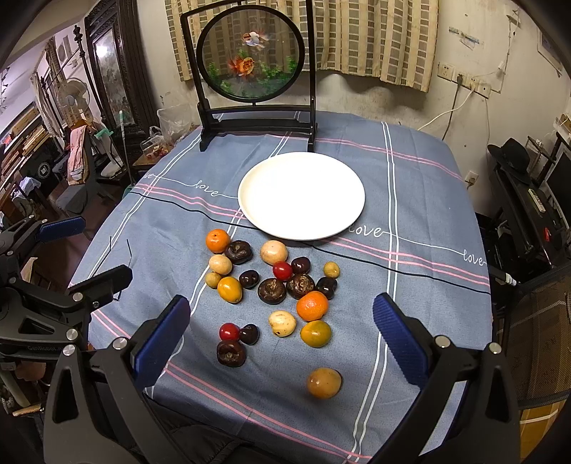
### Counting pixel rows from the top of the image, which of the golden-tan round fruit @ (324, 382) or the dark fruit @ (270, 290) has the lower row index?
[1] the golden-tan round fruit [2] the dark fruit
2

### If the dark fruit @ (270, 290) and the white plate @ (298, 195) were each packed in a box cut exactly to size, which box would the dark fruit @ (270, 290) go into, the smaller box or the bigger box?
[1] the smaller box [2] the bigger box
1

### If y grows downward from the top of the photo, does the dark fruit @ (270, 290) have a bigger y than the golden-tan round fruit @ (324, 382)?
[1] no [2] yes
1

